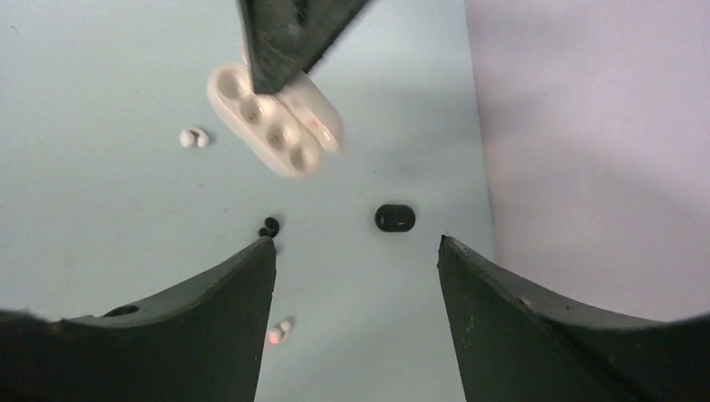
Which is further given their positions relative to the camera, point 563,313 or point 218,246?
point 218,246

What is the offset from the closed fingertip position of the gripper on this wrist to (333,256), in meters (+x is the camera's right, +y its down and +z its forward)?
(-0.031, 0.054, 0.324)

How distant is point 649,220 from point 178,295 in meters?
0.559

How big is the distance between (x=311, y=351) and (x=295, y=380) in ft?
0.122

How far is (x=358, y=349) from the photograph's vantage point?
0.485 meters

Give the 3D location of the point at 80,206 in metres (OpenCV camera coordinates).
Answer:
(-0.257, 0.004, 0.331)

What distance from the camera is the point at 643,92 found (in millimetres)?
448

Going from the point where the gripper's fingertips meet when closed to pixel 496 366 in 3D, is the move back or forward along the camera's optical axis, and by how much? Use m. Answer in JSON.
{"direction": "back", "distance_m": 0.062}

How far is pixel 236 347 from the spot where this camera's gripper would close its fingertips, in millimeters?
64

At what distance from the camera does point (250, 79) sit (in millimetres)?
152

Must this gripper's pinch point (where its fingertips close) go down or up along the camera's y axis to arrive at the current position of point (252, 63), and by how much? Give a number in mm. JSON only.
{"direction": "up", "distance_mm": 74}

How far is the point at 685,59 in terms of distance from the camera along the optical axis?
0.413m

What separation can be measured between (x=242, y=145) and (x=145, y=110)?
0.334 ft

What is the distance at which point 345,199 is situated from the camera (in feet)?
1.600

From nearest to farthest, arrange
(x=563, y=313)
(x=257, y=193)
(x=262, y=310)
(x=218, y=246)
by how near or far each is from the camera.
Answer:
(x=563, y=313) < (x=262, y=310) < (x=218, y=246) < (x=257, y=193)

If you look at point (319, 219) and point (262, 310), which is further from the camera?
point (319, 219)

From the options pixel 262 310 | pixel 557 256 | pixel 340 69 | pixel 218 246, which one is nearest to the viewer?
pixel 262 310

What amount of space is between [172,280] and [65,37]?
0.251 metres

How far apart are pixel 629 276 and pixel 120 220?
24.41 inches

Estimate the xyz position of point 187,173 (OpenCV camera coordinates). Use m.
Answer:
(-0.182, -0.031, 0.382)

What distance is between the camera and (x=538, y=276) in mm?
589

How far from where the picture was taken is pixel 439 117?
0.594 metres

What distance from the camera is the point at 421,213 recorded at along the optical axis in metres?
0.560

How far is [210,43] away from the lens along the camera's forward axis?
1.320 ft

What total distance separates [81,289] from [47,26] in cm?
24.2

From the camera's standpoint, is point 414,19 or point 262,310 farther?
point 414,19

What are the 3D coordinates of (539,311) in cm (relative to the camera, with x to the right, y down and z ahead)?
(3.7, 2.2, 7.3)
